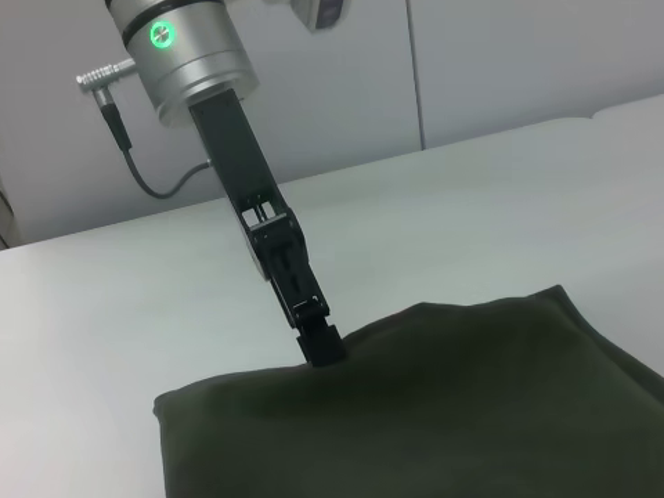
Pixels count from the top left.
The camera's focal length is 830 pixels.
Operator: Compute the norm of the vector from the spot at x=439, y=148 to the shirt at x=465, y=455. Give it in millimetres. Digits only.
Robot: 489
Operator: How far is the spot at x=516, y=144 located from the spot at x=388, y=51 in millimetres? Digits only.
Robot: 151
Operator: Is it the case that the shirt at x=465, y=455 lies farther from the camera than the spot at x=505, y=143? Reply YES or NO.
Robot: NO
Operator: Which is nearer in depth, the spot at x=65, y=28 or the spot at x=83, y=403?
Robot: spot at x=83, y=403
Operator: How far back from the lens is the spot at x=516, y=144 in millimetres? Digits only.
Robot: 797
Operator: depth from camera for the spot at x=388, y=51
Give it in millimetres. Digits only.
Robot: 806
Operator: The spot at x=274, y=78 — depth in millimetres? Digits only.
Robot: 790
Operator: Estimate how far from the lens the spot at x=439, y=148 is. Give it in millimetres. Digits only.
Robot: 827
